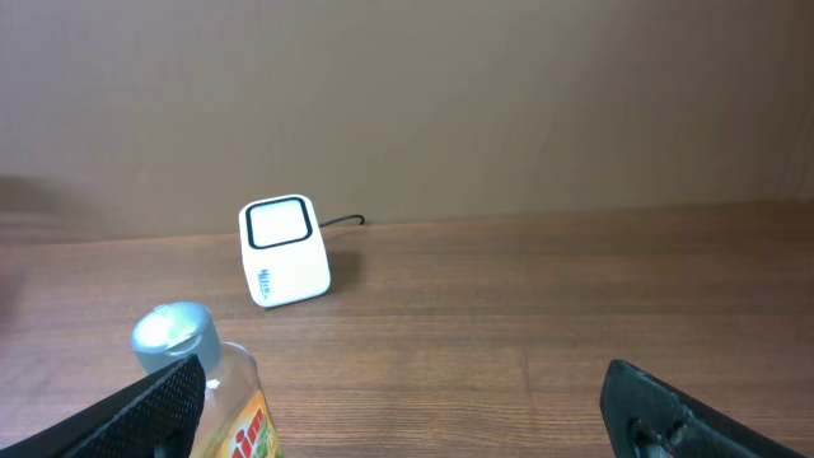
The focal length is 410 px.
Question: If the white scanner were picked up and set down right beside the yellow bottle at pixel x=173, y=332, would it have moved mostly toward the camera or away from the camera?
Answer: Toward the camera.

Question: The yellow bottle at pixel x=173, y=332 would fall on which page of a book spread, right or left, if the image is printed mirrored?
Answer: Right.

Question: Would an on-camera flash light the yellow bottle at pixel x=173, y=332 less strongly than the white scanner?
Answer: No.

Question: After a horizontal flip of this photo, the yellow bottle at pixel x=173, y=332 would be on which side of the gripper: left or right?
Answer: Right.

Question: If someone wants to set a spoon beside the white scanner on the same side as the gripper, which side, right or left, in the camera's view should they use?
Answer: Right.

